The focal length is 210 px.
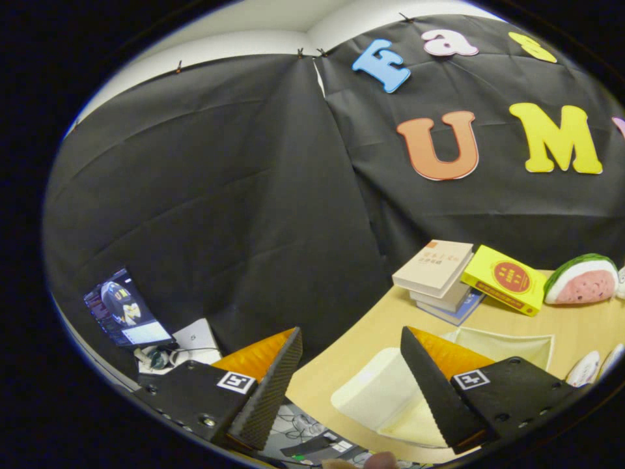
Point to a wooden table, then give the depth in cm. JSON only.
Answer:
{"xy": [359, 329], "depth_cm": 55.5}

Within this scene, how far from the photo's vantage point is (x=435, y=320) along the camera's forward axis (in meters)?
0.465

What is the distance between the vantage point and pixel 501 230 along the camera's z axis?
543 millimetres

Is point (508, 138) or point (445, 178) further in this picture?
point (445, 178)

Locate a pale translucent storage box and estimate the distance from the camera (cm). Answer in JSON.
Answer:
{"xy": [377, 391], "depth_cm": 30.7}

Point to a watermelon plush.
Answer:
[581, 279]

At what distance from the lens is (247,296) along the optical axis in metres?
0.821

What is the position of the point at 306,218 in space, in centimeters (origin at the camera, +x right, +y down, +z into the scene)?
(-2.4, -7.5, 86.7)

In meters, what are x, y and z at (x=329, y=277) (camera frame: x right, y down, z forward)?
(0.071, 0.221, 0.932)

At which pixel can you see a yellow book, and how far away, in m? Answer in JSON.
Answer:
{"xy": [505, 279], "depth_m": 0.365}

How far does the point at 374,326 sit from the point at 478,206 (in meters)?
0.622

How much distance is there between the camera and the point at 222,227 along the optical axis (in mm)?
758

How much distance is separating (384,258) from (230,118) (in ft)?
3.496

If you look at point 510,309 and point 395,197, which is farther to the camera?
point 395,197

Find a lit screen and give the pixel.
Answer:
(124,311)

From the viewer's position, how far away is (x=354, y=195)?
92.9 cm

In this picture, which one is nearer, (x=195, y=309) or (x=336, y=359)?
(x=336, y=359)

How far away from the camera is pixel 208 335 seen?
2.248 feet

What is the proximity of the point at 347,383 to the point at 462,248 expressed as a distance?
0.585 metres

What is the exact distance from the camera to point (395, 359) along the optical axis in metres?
0.379

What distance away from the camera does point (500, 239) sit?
553 millimetres

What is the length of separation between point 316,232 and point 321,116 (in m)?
0.610
